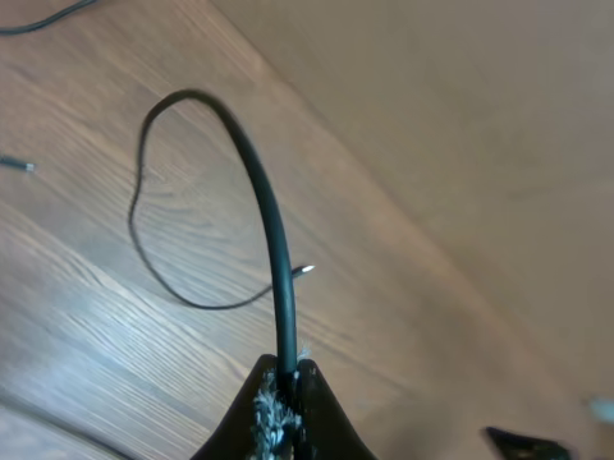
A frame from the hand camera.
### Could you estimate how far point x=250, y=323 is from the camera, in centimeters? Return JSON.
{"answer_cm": 53.1}

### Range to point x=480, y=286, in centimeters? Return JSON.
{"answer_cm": 82.6}

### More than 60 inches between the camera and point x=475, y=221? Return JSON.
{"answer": false}

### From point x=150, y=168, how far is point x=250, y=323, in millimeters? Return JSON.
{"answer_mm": 229}

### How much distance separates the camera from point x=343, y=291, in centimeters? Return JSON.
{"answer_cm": 62.7}

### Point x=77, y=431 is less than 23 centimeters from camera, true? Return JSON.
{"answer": false}

